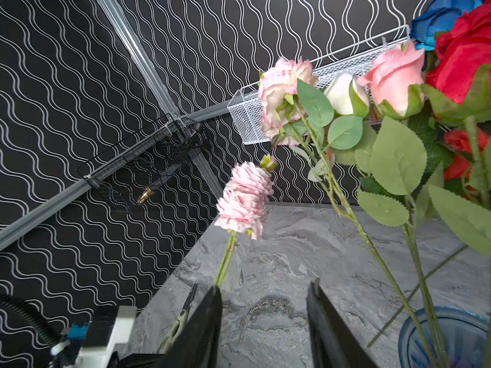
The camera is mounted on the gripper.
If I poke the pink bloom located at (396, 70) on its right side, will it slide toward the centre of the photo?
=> yes
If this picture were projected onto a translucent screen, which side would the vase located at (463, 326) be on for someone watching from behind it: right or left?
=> left
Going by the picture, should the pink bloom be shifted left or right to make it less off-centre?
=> left
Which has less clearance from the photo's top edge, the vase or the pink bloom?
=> the pink bloom
